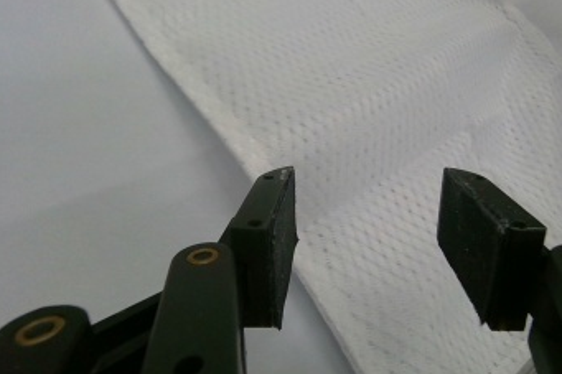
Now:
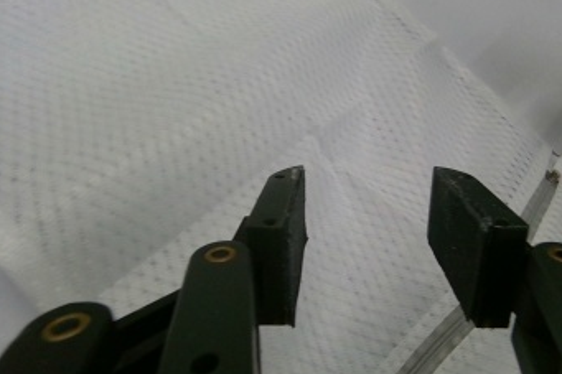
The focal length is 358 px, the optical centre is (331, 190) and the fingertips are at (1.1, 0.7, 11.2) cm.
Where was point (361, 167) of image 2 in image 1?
[502, 170]
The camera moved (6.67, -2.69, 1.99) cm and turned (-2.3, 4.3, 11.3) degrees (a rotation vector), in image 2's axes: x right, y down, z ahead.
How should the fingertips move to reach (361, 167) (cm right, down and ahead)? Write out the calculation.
Match in image 1: (502, 170)
Lens distortion: small
Without the rotation = (502, 170) rotated by (2.3, -4.3, -11.3) degrees = (463, 127)
Shift in x = 463 − 361 = 102 px
Pixels from centre = 463 − 331 = 132 px
Depth = (focal length × move right − pixels from centre × move ahead) ÷ shift = (358 × 6.67 − 132 × 1.99) ÷ 102 = (2387.86 − 262.68) ÷ 102 = 2125.18 ÷ 102 = 20.8 cm
Right of the camera = (x − centre x) × depth ÷ focal length = (361 − 331) × 20.8 ÷ 358 = 1.7 cm
Down from the camera = (y − centre y) × depth ÷ focal length = (167 − 190) × 20.8 ÷ 358 = -1.3 cm
From the fingertips = (right, down, depth) − fingertips = (1.7, -1.3, 20.8) − (1.1, 0.7, 11.2) = (0.6, -2.0, 9.6) cm
Between the fingers? no
